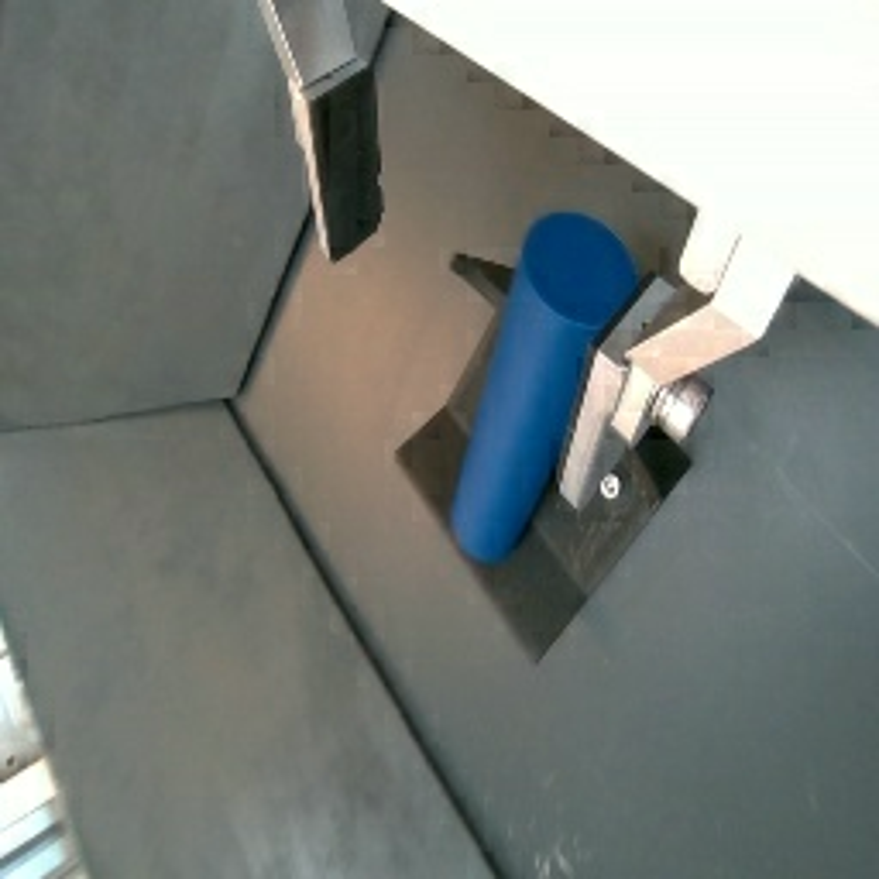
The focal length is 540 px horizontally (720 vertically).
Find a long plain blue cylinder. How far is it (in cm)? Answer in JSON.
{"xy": [571, 279], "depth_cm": 17.5}
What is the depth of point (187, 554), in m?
0.413
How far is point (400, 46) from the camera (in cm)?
33.7
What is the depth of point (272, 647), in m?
0.389
